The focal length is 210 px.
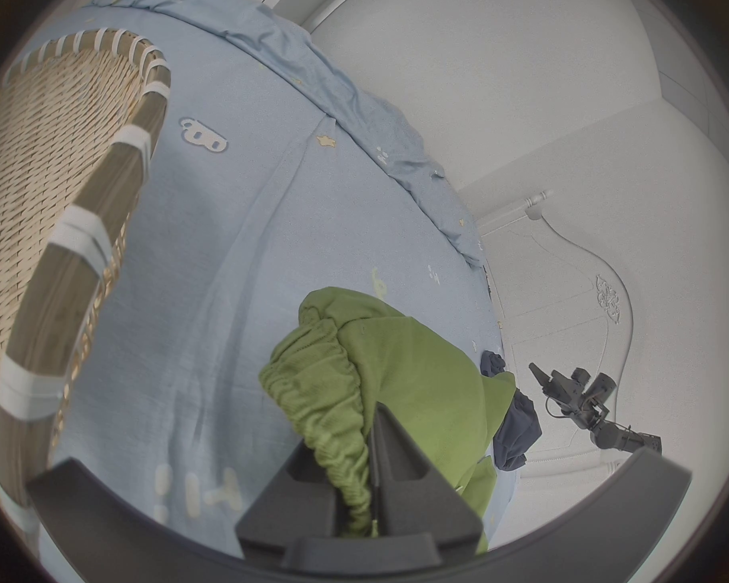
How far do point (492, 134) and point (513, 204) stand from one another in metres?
0.56

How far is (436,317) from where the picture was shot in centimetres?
33.4

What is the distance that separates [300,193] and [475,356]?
0.50m

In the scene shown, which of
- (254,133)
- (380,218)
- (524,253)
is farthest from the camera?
(524,253)

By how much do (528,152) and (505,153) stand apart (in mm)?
206

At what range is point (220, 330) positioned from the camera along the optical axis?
9.9 cm

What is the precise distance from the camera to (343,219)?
0.23 m

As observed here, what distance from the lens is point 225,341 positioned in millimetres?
99

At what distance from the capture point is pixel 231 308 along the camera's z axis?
4.27 inches

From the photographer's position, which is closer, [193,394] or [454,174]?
[193,394]

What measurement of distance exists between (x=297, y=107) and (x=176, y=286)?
1.076 ft

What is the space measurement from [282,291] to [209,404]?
0.09 m

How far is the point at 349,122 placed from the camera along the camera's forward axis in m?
0.34

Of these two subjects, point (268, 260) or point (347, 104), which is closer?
point (268, 260)

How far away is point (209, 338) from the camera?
0.305ft

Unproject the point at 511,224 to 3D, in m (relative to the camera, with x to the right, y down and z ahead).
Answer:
(0.870, -0.398, 1.054)

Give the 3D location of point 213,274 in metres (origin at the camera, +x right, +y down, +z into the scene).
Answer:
(-0.089, -0.010, 0.106)

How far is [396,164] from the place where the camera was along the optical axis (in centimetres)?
42.2

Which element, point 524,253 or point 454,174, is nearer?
point 524,253

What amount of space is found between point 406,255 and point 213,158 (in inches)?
10.95

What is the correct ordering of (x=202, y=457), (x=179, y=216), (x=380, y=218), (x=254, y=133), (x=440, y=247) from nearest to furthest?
(x=202, y=457) < (x=179, y=216) < (x=254, y=133) < (x=380, y=218) < (x=440, y=247)

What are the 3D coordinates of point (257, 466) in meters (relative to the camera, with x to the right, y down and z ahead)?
(-0.058, 0.097, 0.084)

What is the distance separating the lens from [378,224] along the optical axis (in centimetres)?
29.1
